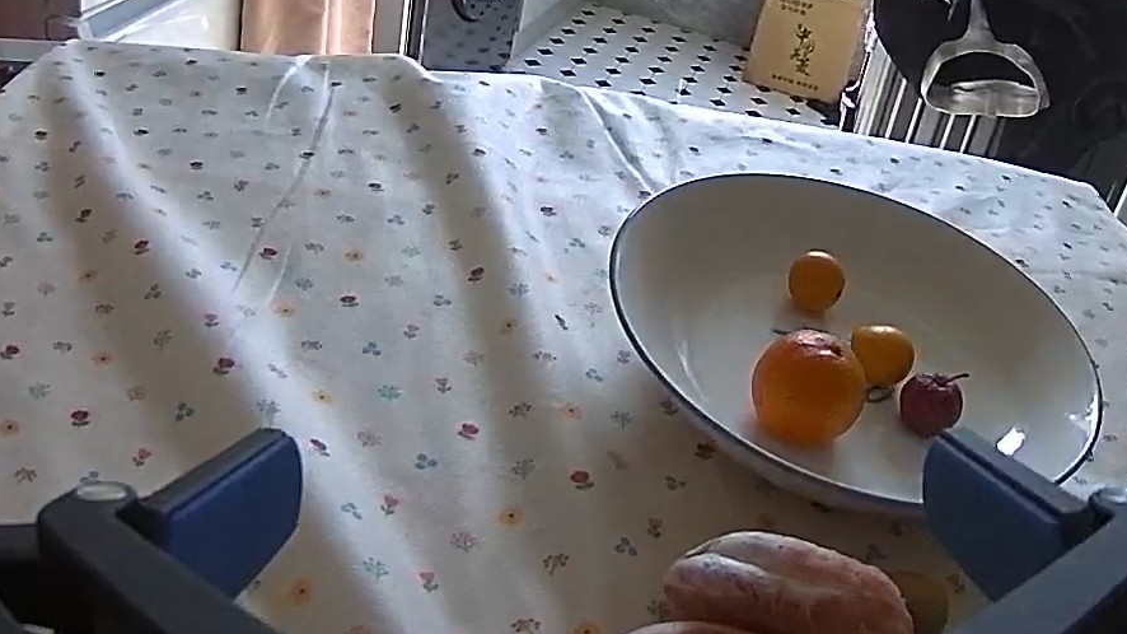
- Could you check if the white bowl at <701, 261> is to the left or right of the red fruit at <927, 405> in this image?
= left
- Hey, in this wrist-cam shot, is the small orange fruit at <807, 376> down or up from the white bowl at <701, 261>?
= down
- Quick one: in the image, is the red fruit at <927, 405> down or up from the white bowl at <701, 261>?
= down
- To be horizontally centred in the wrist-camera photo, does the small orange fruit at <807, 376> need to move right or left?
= left
